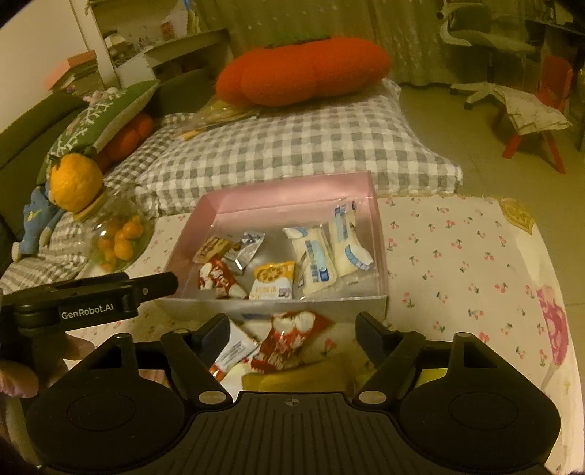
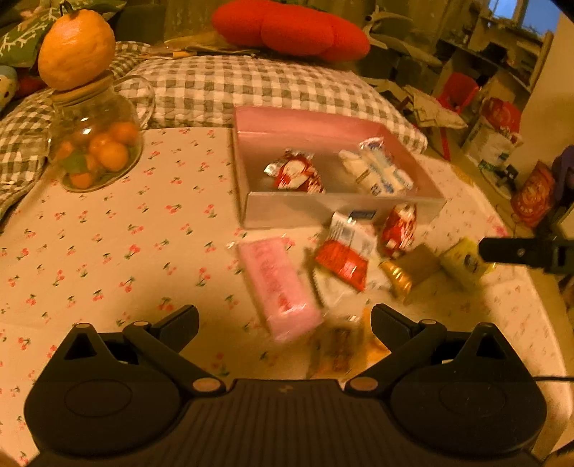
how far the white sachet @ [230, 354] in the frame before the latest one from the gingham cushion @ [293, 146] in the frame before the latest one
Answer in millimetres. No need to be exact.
About 310 mm
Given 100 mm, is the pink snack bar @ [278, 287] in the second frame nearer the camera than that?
No
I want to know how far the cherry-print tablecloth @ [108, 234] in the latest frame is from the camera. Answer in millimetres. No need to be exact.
About 232 mm
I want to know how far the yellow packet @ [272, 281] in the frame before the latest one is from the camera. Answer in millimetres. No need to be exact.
About 297 mm
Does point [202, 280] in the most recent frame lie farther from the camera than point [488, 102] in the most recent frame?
No
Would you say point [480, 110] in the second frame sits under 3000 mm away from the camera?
Yes
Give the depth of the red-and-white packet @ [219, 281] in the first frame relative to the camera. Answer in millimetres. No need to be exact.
About 286 mm
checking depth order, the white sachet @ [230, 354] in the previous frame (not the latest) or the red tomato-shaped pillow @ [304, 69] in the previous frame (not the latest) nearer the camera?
The white sachet
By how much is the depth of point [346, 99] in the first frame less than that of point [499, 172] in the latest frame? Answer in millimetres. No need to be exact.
800 mm
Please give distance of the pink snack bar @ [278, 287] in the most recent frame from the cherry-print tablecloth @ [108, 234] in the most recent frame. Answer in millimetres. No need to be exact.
About 185 mm
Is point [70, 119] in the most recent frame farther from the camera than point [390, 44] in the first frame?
No
